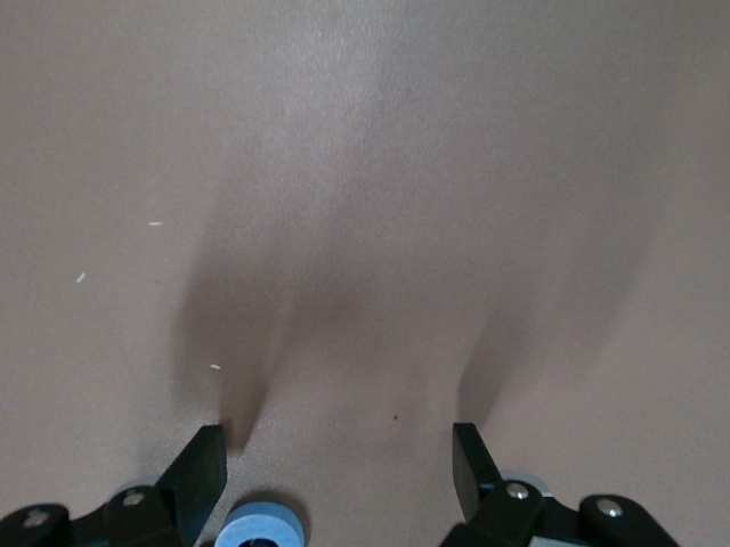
Tell me how the hand must move, in its own frame, to be at the blue letter at (x=260, y=530). (Unit: m) Reply in plain English.
About 0.026 metres left, 0.027 metres down and 0.016 metres back.
